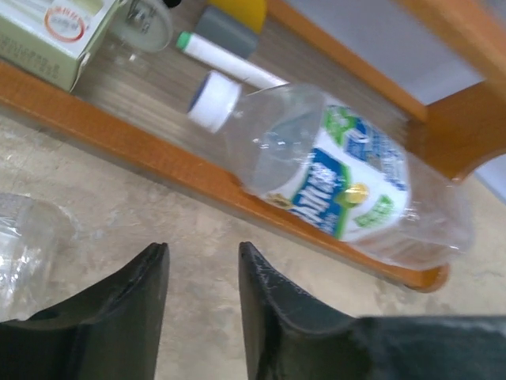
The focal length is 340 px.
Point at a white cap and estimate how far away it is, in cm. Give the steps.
Pixel: (218, 94)
Endpoints: (201, 125), (228, 78)
Span in pixels = sqrt((228 - 201)**2 + (125 - 78)**2) = 54 px
Physical span ~ 2.9 cm
Distance from the camera = focal length * physical span / span in pixels = 340 * 2.9 / 54 = 18.3 cm
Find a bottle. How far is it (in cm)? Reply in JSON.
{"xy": [316, 161], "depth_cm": 17.6}
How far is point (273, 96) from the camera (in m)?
0.186
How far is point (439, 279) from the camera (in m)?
0.274
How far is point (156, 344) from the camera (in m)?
0.109
